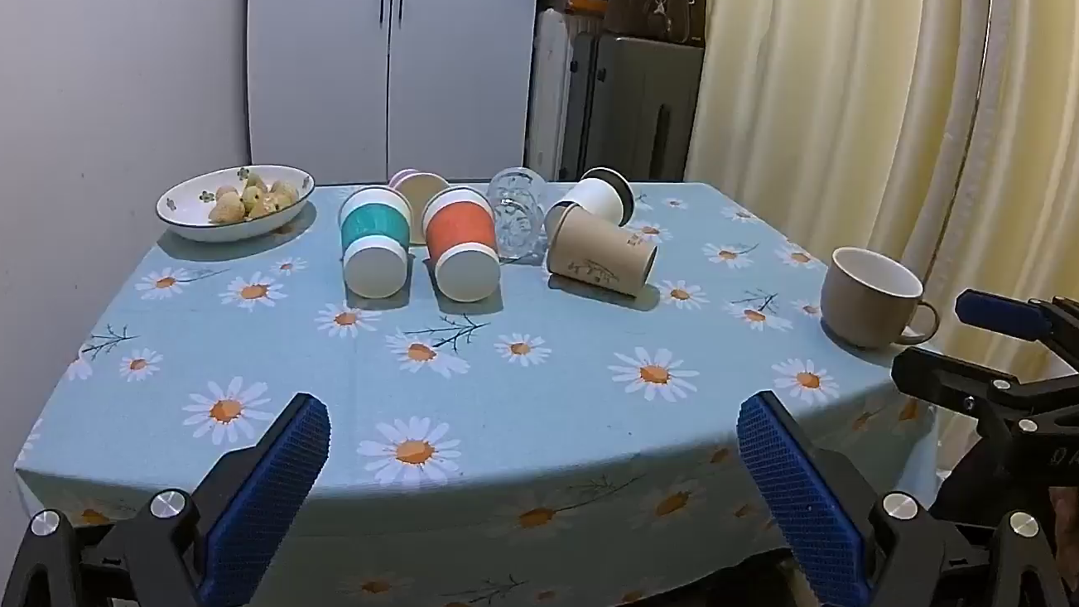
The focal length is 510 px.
[request] In a Ken Burns effect going from the beige mug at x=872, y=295 to the brown paper cup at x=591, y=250, does the view drift left or right?
[reply] left
[request] If the beige mug is nudged a bit to the right in the camera view, does the horizontal gap between it and the brown paper cup shrink?
[reply] no
